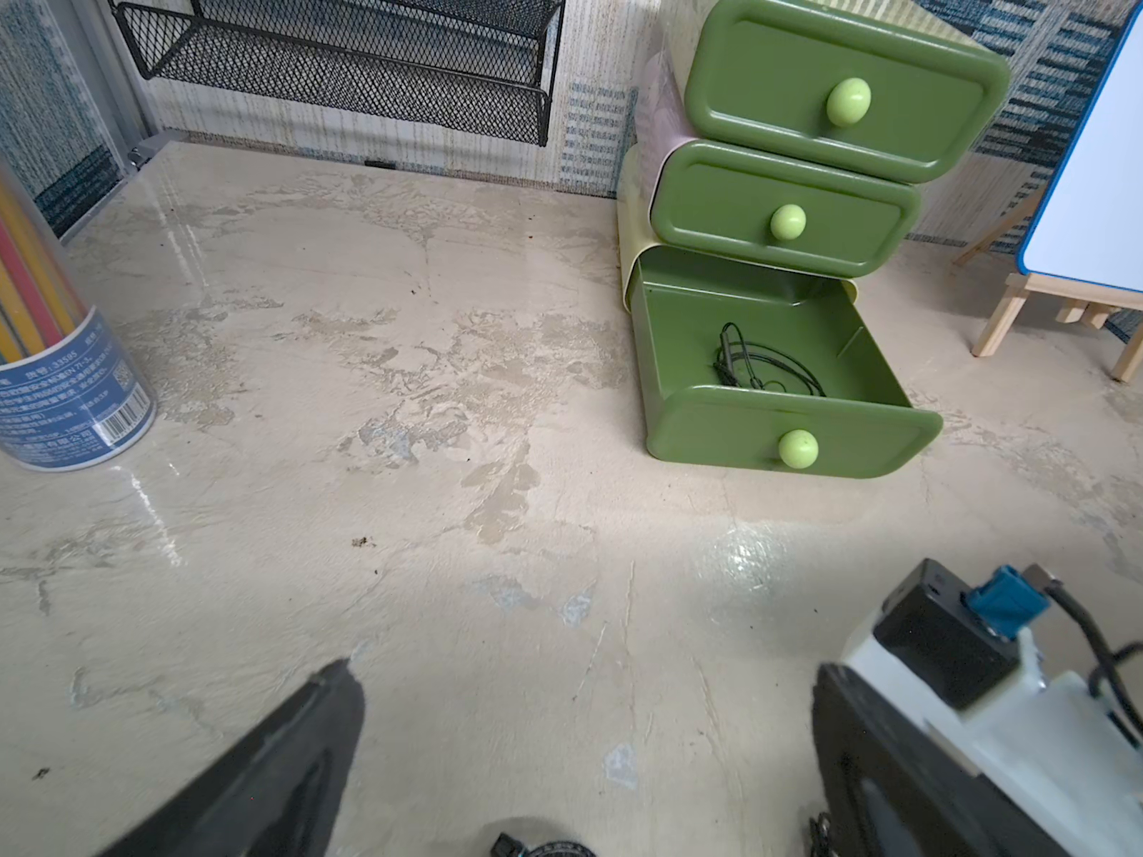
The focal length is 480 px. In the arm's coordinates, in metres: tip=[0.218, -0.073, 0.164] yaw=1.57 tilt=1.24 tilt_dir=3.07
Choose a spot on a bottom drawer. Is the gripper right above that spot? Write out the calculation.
Bottom drawer: at (711, 423)
Going straight down, the gripper lands at: (520, 803)
Error right in the picture: about 0.100 m
Error up in the picture: about 0.179 m
Picture right, in the arm's axes = (cos(yaw), sin(yaw)) = (cos(1.57), sin(1.57)) = (0.001, 1.000)
Picture up, in the arm's axes = (-sin(yaw), cos(yaw)) = (-1.000, 0.001)
Move = error right * picture right + error up * picture up = 0.100 * (0.001, 1.000) + 0.179 * (-1.000, 0.001) = (-0.179, 0.100) m
New position = tip + move = (0.218, -0.073) + (-0.179, 0.100) = (0.039, 0.027) m
Distance to move = sqrt((-0.179)^2 + 0.100^2) = 0.205 m
Lined up (within 0.02 m)? 0.205 >= 0.02, so no
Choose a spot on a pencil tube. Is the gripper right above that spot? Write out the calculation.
Pencil tube: at (49, 334)
Going straight down, the gripper lands at: (520, 803)
Error right in the picture: about -0.235 m
Error up in the picture: about 0.147 m
Picture right, in the arm's axes = (cos(yaw), sin(yaw)) = (cos(1.57), sin(1.57)) = (0.001, 1.000)
Picture up, in the arm's axes = (-sin(yaw), cos(yaw)) = (-1.000, 0.001)
Move = error right * picture right + error up * picture up = -0.235 * (0.001, 1.000) + 0.147 * (-1.000, 0.001) = (-0.147, -0.235) m
New position = tip + move = (0.218, -0.073) + (-0.147, -0.235) = (0.071, -0.308) m
Distance to move = sqrt((-0.147)^2 + (-0.235)^2) = 0.277 m
Lined up (within 0.02 m)? 0.277 >= 0.02, so no
